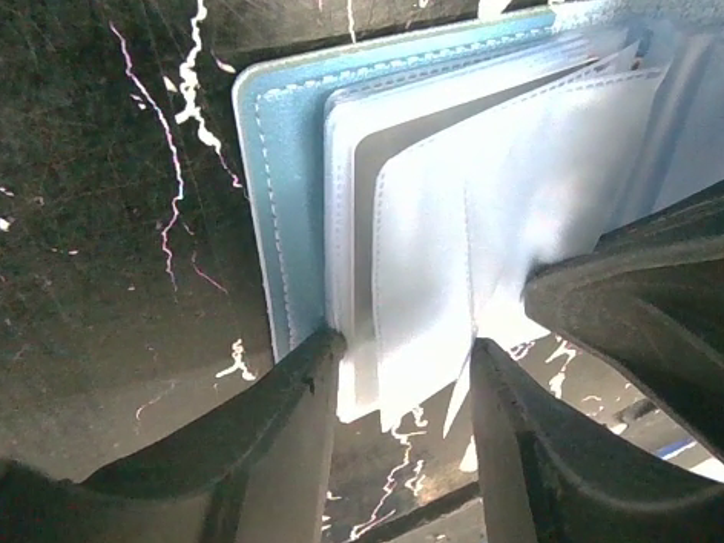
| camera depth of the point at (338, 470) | 8 in |
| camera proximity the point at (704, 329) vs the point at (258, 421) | the point at (258, 421) |
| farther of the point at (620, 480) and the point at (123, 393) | the point at (123, 393) |
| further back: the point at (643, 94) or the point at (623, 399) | the point at (623, 399) |
